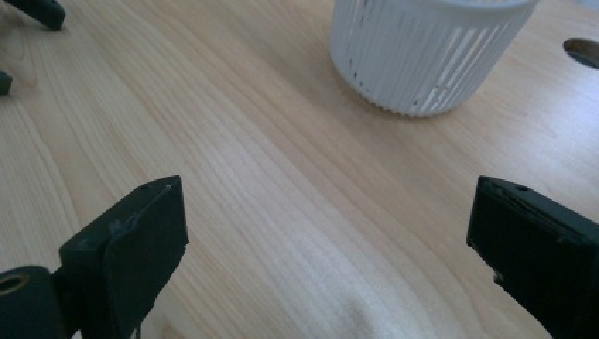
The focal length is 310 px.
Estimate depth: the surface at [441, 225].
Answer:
~18.4 centimeters
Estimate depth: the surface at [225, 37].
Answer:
~27.4 centimeters
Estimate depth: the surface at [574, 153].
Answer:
~22.2 centimeters
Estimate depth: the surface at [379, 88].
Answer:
~21.5 centimeters
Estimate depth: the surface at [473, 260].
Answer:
~17.3 centimeters
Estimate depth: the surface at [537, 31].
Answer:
~30.8 centimeters
